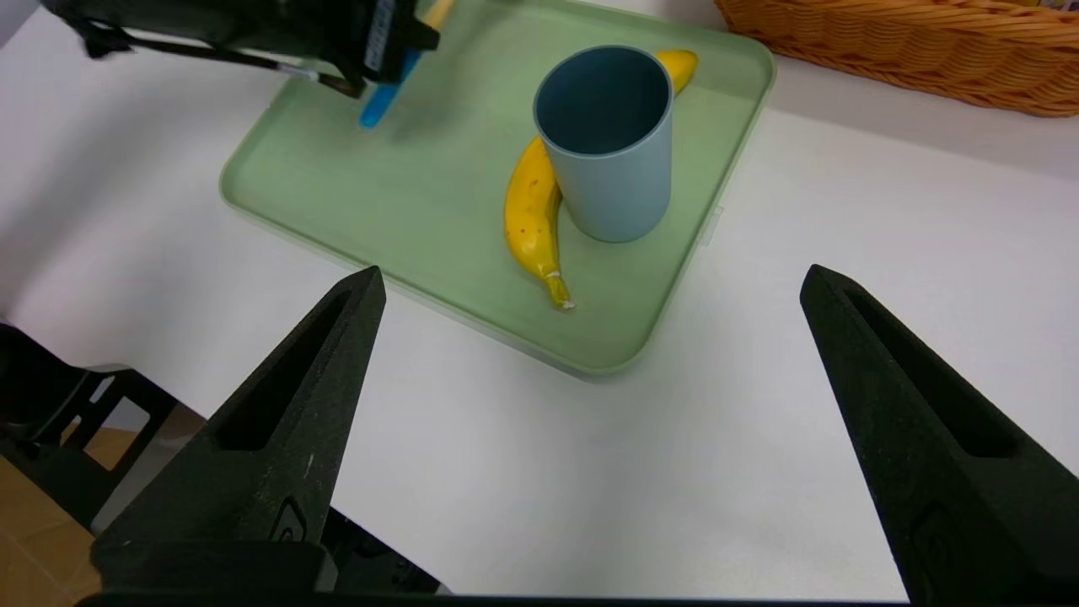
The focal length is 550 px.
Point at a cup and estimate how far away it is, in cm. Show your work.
Position in the image: (604, 98)
Edge pixels: (601, 239), (604, 46)
Size in pixels = √((604 - 601)² + (239 - 46)²) = 193 px
Physical size ≈ 11.3 cm
Distance = focal length × physical size / size in pixels = 550 × 11.3 / 193 = 32.2 cm
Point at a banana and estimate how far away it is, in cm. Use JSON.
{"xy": [534, 195], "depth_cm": 34.9}
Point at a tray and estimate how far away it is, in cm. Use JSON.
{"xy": [388, 192], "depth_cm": 41.8}
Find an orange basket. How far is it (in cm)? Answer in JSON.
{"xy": [979, 51], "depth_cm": 30.0}
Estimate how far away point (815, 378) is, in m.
0.31
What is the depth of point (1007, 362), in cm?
29.0
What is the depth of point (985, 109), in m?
0.34
